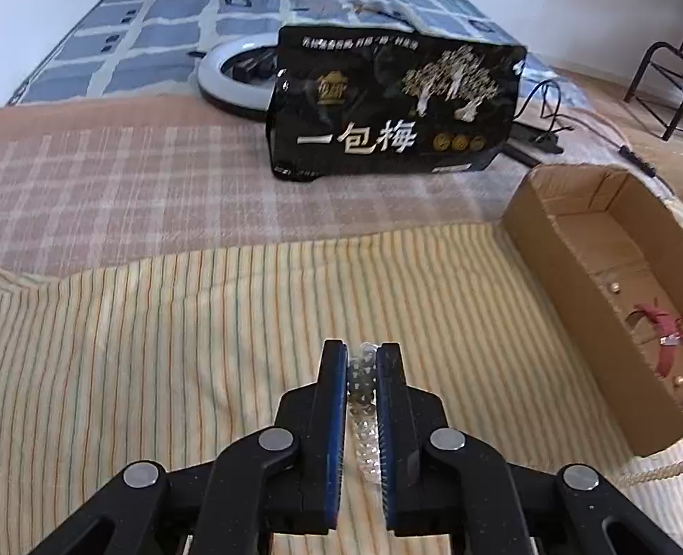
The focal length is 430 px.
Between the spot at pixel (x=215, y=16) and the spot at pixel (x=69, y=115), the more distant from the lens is the spot at pixel (x=215, y=16).
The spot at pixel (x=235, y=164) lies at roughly 39.4 cm from the camera.
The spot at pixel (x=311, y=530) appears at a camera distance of 6.9 cm.
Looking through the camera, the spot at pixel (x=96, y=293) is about 27.7 cm away.
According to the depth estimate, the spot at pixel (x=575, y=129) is 55.6 cm from the camera.
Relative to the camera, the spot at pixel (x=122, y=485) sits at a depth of 6.6 cm.
